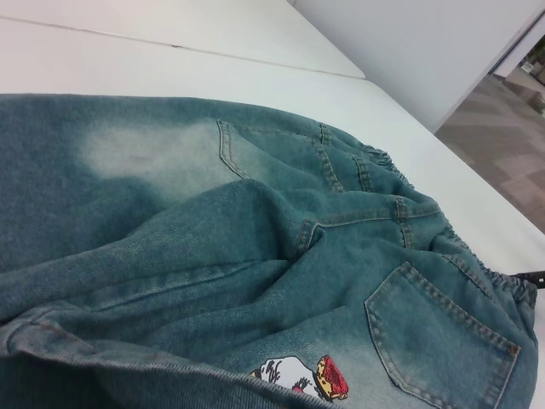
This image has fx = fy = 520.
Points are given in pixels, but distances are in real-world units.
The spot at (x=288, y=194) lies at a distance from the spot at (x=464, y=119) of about three hundred forty-eight centimetres.
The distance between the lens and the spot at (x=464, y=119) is three hundred fifty-seven centimetres.
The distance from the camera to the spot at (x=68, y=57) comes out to forty-three centimetres.
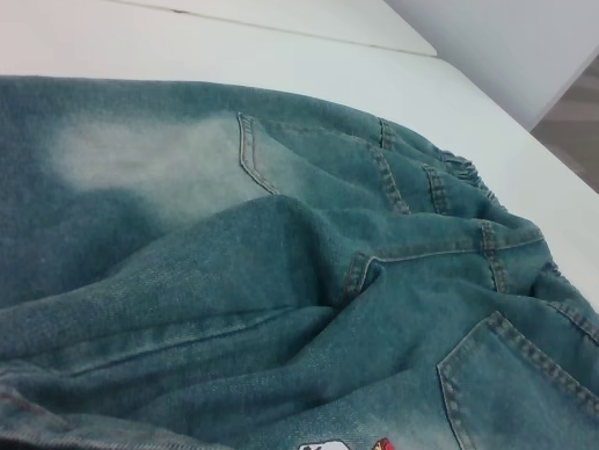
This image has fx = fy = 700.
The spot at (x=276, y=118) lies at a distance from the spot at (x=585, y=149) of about three hundred one centimetres.
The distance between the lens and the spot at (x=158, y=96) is forty-two centimetres.
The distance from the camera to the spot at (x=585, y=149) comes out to three hundred eighteen centimetres.
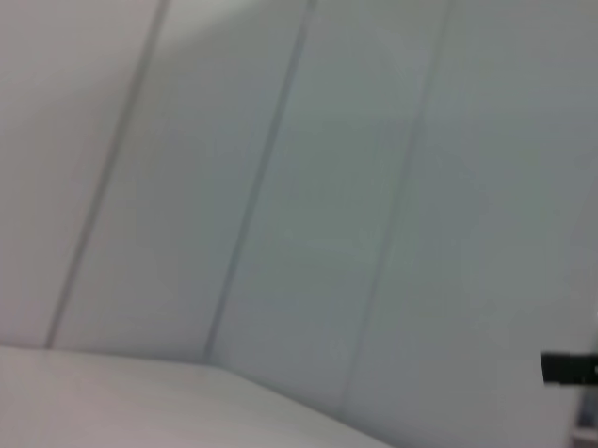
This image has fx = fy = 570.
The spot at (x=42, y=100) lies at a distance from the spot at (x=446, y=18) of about eighty centimetres.
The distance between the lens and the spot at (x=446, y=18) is one hundred nineteen centimetres.
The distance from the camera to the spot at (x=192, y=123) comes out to one hundred twenty-four centimetres.
